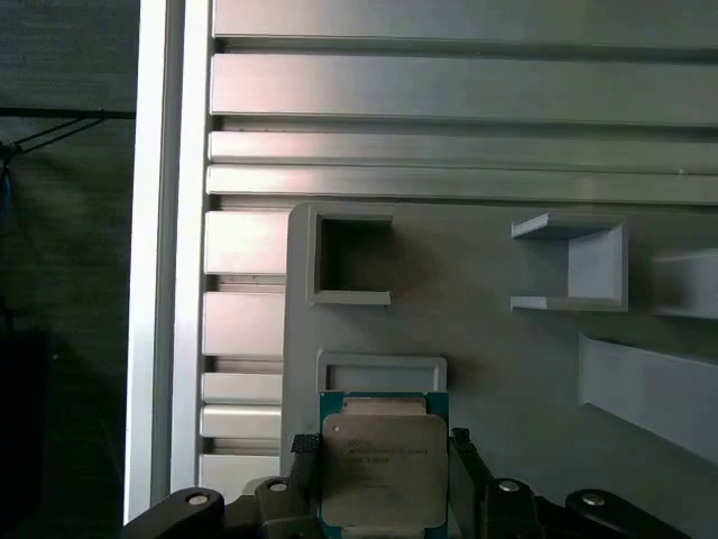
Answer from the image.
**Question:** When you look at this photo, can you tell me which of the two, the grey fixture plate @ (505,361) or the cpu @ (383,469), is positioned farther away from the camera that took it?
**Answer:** the grey fixture plate

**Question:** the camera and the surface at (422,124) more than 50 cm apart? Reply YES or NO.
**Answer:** NO

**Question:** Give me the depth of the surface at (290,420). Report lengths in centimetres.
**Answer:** 20.9 cm

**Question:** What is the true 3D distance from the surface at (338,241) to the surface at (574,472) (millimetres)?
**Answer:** 157 mm

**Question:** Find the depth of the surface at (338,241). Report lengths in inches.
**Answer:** 8.4 in

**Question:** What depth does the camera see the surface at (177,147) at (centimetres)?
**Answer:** 22.4 cm

